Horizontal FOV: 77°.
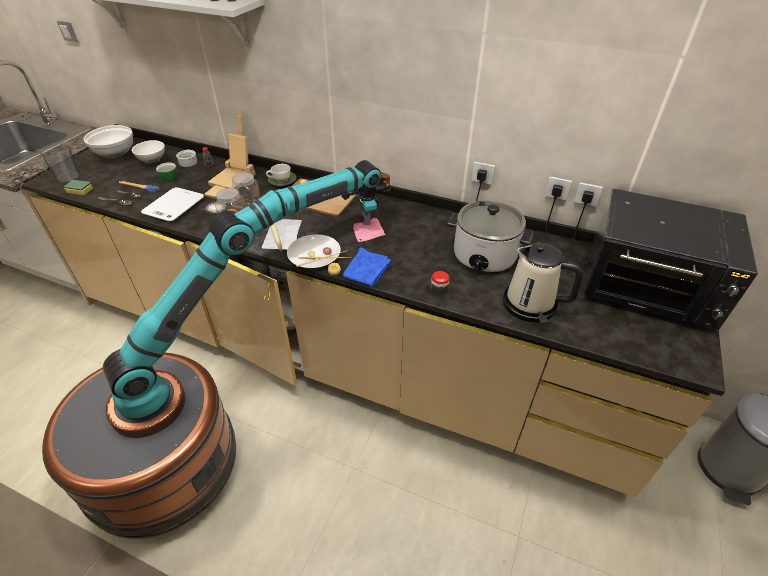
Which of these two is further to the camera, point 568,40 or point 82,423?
point 82,423

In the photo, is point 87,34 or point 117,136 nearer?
point 87,34

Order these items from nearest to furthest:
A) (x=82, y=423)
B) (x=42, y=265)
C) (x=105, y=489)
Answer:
1. (x=105, y=489)
2. (x=82, y=423)
3. (x=42, y=265)

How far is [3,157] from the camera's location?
2747 millimetres

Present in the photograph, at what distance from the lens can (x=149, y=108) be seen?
2433 millimetres

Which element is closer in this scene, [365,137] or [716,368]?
[716,368]

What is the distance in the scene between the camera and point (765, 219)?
64.03 inches

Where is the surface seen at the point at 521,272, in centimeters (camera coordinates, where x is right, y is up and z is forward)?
(43.7, 4.9, 154.6)

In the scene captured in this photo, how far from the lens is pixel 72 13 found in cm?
224.6

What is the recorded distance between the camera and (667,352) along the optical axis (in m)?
1.512

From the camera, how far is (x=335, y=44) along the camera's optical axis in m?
1.837

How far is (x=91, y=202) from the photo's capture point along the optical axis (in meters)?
2.128

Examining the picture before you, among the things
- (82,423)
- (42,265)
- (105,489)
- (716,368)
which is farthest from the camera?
(42,265)

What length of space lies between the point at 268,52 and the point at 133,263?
1.135 meters

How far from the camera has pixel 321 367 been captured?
2.195 metres

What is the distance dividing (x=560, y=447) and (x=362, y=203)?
3.977 ft

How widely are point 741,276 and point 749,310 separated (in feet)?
1.874

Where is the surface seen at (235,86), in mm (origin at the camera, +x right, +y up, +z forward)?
(-654, 887, 2141)

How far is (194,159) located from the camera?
2.360m

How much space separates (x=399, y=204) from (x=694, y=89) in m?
1.113

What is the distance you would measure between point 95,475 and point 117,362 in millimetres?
374

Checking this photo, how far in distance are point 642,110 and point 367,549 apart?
1.818 metres

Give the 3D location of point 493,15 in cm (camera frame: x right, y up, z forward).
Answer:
(35.3, 87.7, 156.5)
